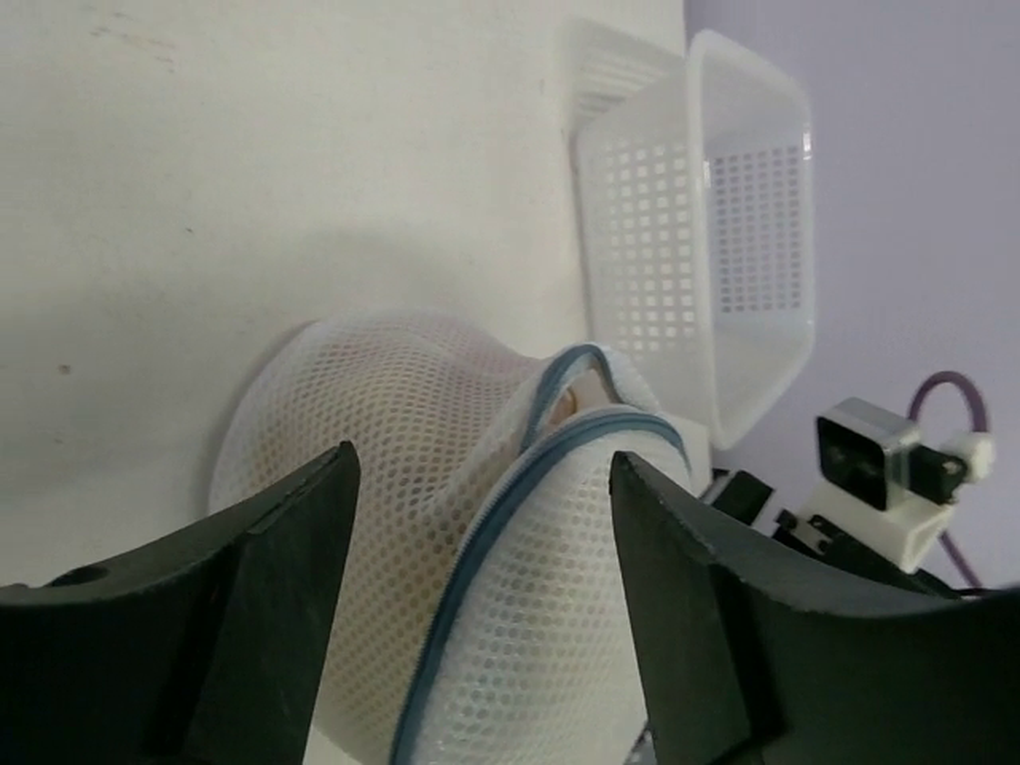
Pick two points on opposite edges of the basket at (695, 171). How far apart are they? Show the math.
True size ≈ 22.4 cm
Opposite edges: (691, 48), (699, 421)
Size in the image = √((699 − 691)² + (421 − 48)²) = 373 px
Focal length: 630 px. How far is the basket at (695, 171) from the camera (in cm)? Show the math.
Distance = focal length × true size / size in the image = 630 × 22.4 / 373 = 37.8 cm
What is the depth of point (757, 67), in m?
0.449
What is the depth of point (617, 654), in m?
0.183
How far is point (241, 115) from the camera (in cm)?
24.2
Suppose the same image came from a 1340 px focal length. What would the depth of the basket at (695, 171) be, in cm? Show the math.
Distance = focal length × true size / size in the image = 1340 × 22.4 / 373 = 80.5 cm
